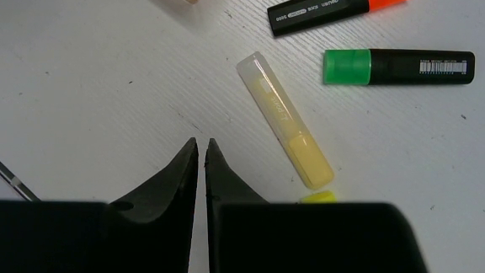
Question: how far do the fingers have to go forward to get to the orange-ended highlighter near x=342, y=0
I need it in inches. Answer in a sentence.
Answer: For the fingertips to be even with the orange-ended highlighter near x=342, y=0, the arm must advance 5.3 inches.

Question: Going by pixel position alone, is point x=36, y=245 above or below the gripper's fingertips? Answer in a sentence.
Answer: In the photo, point x=36, y=245 is below the gripper's fingertips.

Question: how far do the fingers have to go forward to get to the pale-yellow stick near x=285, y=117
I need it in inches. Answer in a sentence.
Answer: For the fingertips to be even with the pale-yellow stick near x=285, y=117, the arm must advance 3.1 inches.

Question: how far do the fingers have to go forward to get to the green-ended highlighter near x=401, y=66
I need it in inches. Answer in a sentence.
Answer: For the fingertips to be even with the green-ended highlighter near x=401, y=66, the arm must advance 3.7 inches.

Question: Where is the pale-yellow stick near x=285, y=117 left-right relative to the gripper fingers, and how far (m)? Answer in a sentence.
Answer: Measured left/right from the fingertips, the pale-yellow stick near x=285, y=117 sits 0.060 meters to the right.

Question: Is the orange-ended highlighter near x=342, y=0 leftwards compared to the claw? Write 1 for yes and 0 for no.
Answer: 0

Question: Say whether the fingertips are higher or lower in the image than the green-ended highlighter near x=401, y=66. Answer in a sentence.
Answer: The fingertips are lower in the image.

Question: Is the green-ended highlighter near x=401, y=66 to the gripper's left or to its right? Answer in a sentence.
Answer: Compared with the jaws, the green-ended highlighter near x=401, y=66 is off to the right.

